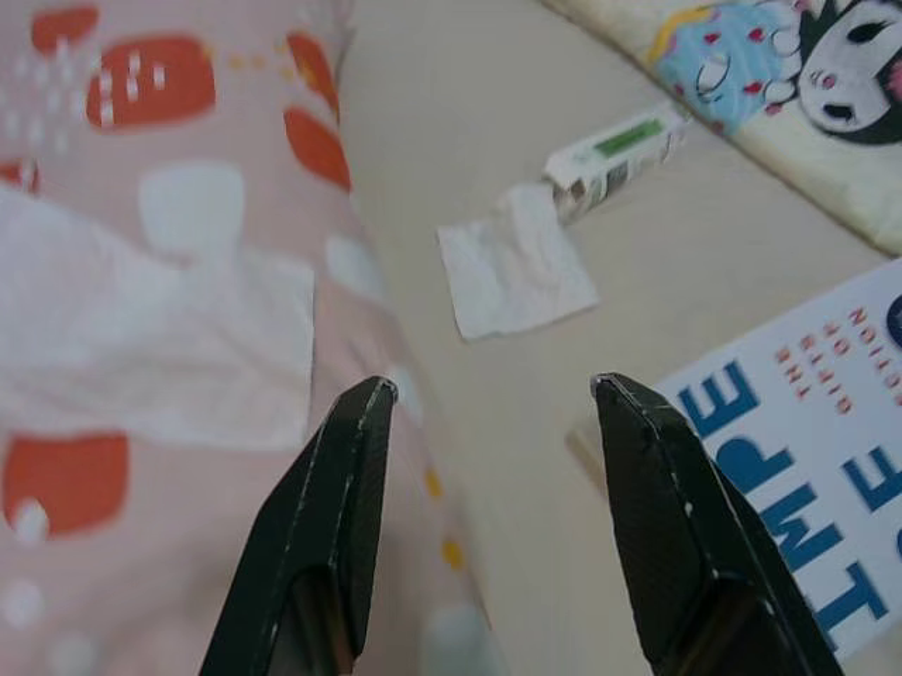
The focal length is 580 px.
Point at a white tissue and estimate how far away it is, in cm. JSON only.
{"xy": [517, 278], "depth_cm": 37.3}
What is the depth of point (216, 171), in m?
0.273
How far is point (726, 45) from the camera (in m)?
0.477
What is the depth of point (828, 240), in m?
0.402
